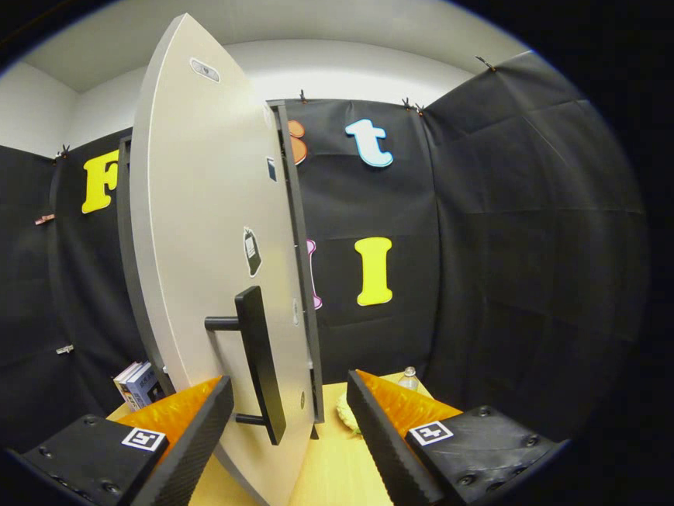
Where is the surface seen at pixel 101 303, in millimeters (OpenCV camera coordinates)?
(-961, 230, 699)

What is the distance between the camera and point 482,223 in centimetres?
89.4

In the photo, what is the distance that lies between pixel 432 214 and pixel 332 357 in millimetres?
819

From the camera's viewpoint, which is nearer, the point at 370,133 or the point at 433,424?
the point at 433,424

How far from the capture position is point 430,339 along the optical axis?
1.077 m

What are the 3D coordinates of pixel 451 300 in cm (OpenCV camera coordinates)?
(51.9, 22.7, 103.3)

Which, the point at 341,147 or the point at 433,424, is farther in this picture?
the point at 341,147

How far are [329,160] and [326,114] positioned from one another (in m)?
0.267

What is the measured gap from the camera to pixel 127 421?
2.17 inches

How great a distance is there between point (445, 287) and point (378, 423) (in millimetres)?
1076

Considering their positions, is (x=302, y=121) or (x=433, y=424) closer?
(x=433, y=424)

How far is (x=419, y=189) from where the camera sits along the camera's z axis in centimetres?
105.4

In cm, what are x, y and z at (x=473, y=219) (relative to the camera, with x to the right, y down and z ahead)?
(56.9, -16.4, 93.5)

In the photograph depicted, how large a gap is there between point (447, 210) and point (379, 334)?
678 millimetres

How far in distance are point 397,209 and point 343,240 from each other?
0.915 ft

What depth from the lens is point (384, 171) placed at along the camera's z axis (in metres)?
1.021

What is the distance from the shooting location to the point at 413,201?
104.7 centimetres

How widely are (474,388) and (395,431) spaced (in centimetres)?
116.8

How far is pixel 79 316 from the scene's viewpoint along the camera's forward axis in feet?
2.080

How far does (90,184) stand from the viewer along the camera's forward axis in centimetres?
70.8

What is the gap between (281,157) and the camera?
0.452 meters
